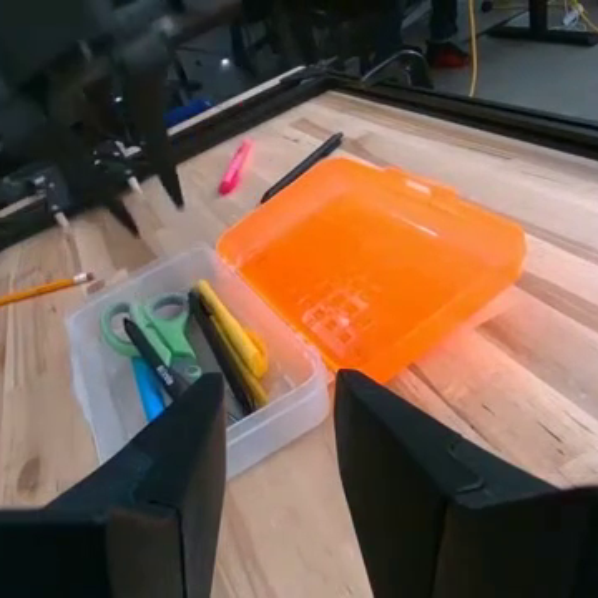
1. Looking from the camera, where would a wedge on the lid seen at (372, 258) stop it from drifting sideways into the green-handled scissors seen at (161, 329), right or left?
Left
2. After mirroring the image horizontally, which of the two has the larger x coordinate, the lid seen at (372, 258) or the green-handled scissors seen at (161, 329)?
The green-handled scissors
